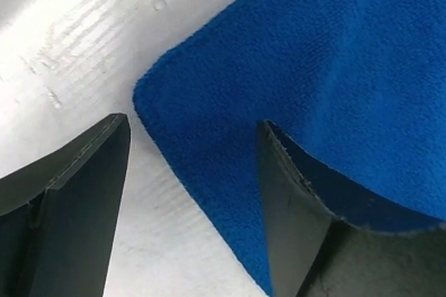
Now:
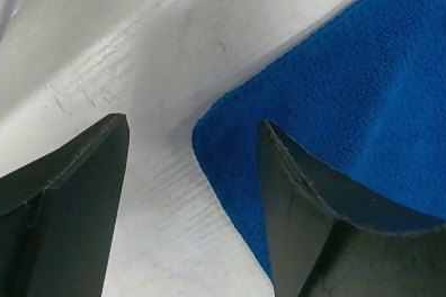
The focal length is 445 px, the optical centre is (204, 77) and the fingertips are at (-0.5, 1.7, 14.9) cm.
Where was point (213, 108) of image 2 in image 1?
[154, 66]
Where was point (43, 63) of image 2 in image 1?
out of view
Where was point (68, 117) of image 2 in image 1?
[7, 86]
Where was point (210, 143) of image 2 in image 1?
[154, 104]
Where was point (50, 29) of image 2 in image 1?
out of view
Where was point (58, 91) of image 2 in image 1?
out of view
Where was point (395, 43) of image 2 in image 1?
out of view
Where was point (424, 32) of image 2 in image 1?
out of view
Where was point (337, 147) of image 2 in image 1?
[289, 104]
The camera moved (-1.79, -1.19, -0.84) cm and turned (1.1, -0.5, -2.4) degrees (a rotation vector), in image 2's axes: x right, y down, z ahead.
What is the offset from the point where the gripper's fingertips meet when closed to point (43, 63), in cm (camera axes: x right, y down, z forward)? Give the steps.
In image 1: out of view, so can't triangulate
Depth ≈ 16.3 cm
Right of the camera = (x - centre x) · depth / focal length = (43 - 204) · 16.3 / 445 = -5.9 cm
Down from the camera = (y - centre y) · depth / focal length = (63 - 77) · 16.3 / 445 = -0.5 cm
Offset = (right, down, depth) - fingertips = (-5.9, -0.5, 16.3) - (-0.5, 1.7, 14.9) = (-5.4, -2.2, 1.4) cm
Between the fingers? no
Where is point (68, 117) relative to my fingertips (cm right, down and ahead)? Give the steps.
In image 1: (7, 86)
Lens distortion: small
With the camera's turn undone = (7, 86) rotated by (-1.1, 0.5, 2.4) degrees = (11, 86)
Parallax in x = 11 - 68 = -57 px
Pixels from centre = 11 - 204 = -193 px
Depth = (focal length · move right - pixels from centre · move ahead) / parallax = (445 · (-1.79) - (-193) · (-0.84)) / (-57) = (-796.55 - 162.12) / (-57) = -958.67 / (-57) = 16.8 cm
Right of the camera = (x - centre x) · depth / focal length = (68 - 204) · 16.8 / 445 = -5.1 cm
Down from the camera = (y - centre y) · depth / focal length = (117 - 77) · 16.8 / 445 = 1.5 cm
Offset = (right, down, depth) - fingertips = (-5.1, 1.5, 16.8) - (-0.5, 1.7, 14.9) = (-4.6, -0.2, 1.9) cm
Between the fingers? maybe
